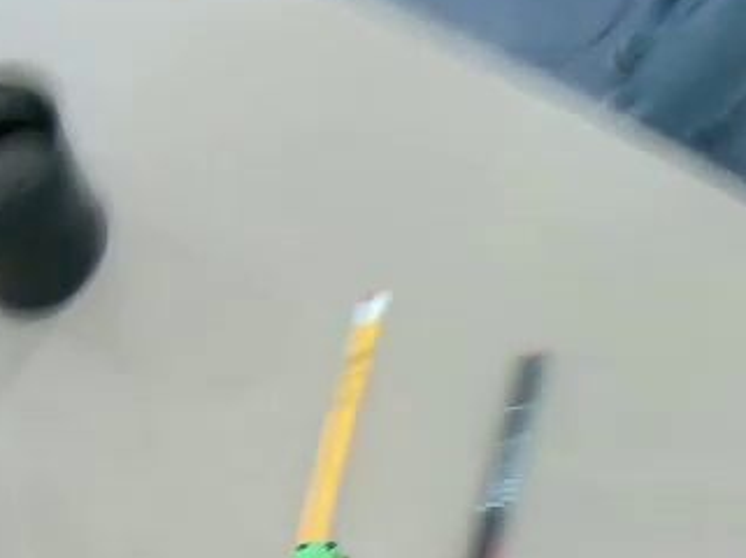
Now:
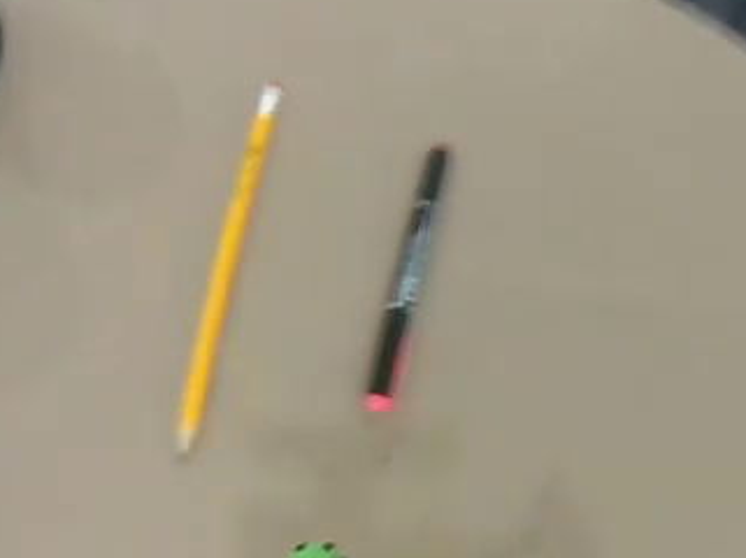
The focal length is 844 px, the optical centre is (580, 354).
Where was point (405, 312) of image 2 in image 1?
[500, 512]
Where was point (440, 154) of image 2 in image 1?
[533, 361]
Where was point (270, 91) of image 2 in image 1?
[377, 299]
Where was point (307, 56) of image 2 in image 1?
[403, 263]
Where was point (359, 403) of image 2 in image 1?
out of view
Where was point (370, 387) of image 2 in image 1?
out of view
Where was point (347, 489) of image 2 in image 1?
out of view
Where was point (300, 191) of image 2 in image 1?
[400, 396]
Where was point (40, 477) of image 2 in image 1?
out of view
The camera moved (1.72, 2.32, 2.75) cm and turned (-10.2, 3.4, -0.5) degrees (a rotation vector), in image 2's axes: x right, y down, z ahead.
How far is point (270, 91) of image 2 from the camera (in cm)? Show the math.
Same point in image 1: (377, 299)
Lens distortion: too large to triangulate
Estimated depth ≈ 37.7 cm
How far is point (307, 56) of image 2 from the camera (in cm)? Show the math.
Same point in image 1: (403, 263)
Lens distortion: too large to triangulate
Estimated depth ≈ 38.7 cm
